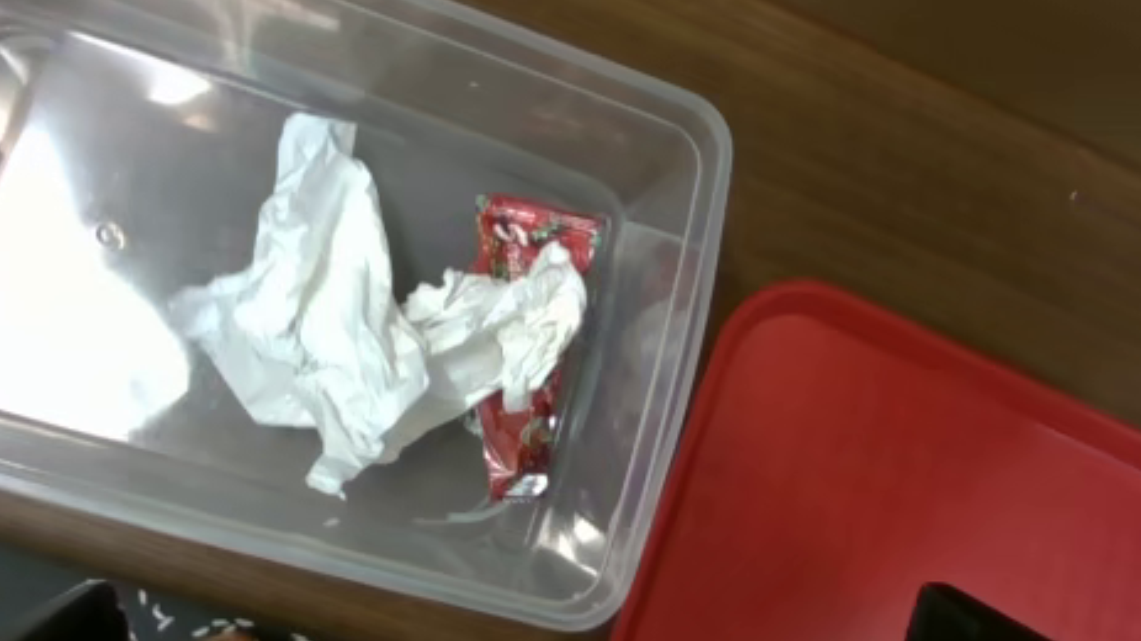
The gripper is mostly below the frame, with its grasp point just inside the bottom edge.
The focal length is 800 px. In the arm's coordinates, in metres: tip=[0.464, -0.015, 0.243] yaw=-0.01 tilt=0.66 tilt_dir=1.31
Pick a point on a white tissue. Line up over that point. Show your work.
White tissue: pixel (351, 366)
Spot straight below the gripper: (408, 525)
Error right in the picture ≈ -0.025 m
Error up in the picture ≈ 0.061 m
Picture right, in the arm's axes = (cos(yaw), sin(yaw)) = (cos(-0.01), sin(-0.01)) = (1.000, -0.010)
Picture up, in the arm's axes = (-sin(yaw), cos(yaw)) = (0.010, 1.000)
Move = error right · picture right + error up · picture up = -0.025 · (1.000, -0.010) + 0.061 · (0.010, 1.000) = (-0.024, 0.061) m
New position = tip + move = (0.464, -0.015) + (-0.024, 0.061) = (0.440, 0.046) m
Length of the move = √((-0.024)² + 0.061²) = 0.066 m
Lined up already (within 0.02 m)? 0.066 ≥ 0.02, so no
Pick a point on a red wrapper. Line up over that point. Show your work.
Red wrapper: pixel (518, 225)
Spot straight below the gripper: (408, 525)
Error right in the picture ≈ 0.043 m
Error up in the picture ≈ 0.127 m
Picture right, in the arm's axes = (cos(yaw), sin(yaw)) = (cos(-0.01), sin(-0.01)) = (1.000, -0.010)
Picture up, in the arm's axes = (-sin(yaw), cos(yaw)) = (0.010, 1.000)
Move = error right · picture right + error up · picture up = 0.043 · (1.000, -0.010) + 0.127 · (0.010, 1.000) = (0.044, 0.127) m
New position = tip + move = (0.464, -0.015) + (0.044, 0.127) = (0.508, 0.112) m
Length of the move = √(0.044² + 0.127²) = 0.134 m
Lined up already (within 0.02 m)? 0.134 ≥ 0.02, so no
